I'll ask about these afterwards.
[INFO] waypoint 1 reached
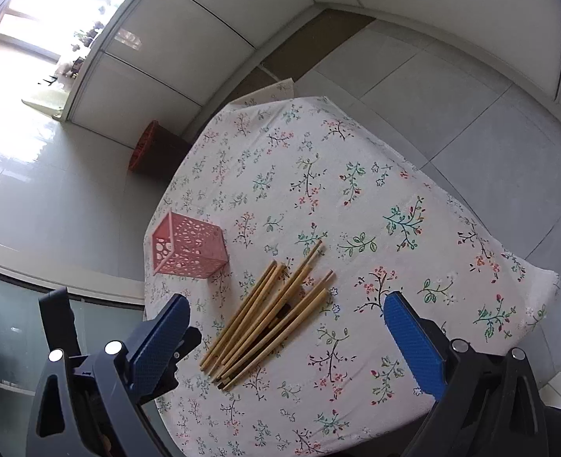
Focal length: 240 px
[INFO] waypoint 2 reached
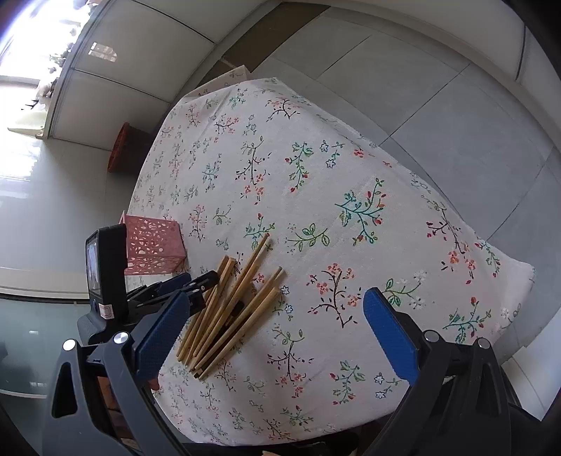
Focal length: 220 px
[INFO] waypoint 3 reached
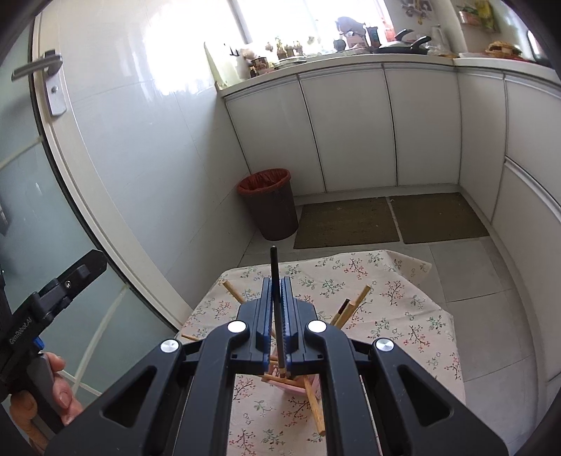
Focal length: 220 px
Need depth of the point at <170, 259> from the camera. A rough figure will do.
That's 639 millimeters.
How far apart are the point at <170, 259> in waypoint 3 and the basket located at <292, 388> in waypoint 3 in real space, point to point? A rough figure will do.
Roughly 562 millimeters in a straight line.
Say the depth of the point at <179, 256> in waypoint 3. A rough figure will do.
683 millimeters from the camera.
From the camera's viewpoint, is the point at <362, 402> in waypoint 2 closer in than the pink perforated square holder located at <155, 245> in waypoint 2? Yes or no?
yes
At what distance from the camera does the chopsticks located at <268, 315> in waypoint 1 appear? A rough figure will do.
The chopsticks located at <268, 315> in waypoint 1 sits about 283 millimeters away.
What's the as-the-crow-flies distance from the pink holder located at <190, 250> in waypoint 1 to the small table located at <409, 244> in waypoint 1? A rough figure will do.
The distance is about 277 millimeters.
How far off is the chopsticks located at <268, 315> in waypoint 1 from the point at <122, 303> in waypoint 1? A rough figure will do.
approx 483 millimeters
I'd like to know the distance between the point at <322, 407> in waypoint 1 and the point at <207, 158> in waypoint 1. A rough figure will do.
Close to 490 millimeters.
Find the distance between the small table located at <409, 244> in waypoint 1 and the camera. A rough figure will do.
Around 211 millimeters.
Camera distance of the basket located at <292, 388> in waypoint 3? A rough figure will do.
The camera is 231 millimeters from the basket located at <292, 388> in waypoint 3.
